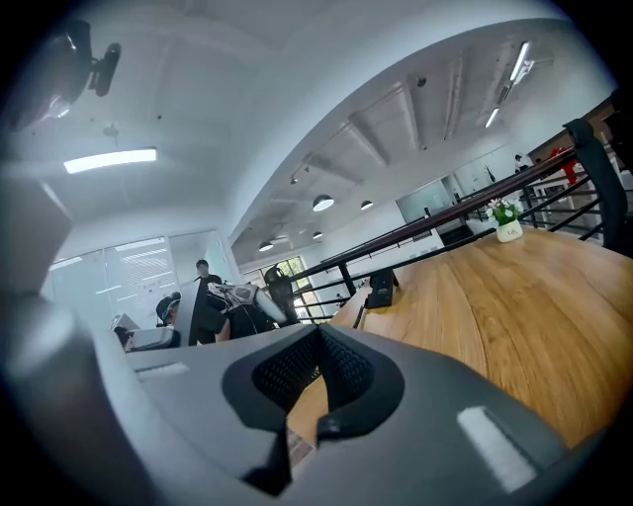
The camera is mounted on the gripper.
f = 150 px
* **the point at [328, 277] depth:** 668 centimetres
* **the point at [387, 129] z-depth:** 325 centimetres
* **distance from the point at [401, 124] to the point at [410, 180]:** 254 centimetres
* **3D dist the point at [328, 277] to the point at [387, 129]:** 586 centimetres
* **d(the point at [342, 323], the point at [378, 245]):** 75 centimetres
* **range to the point at [378, 245]:** 113 centimetres
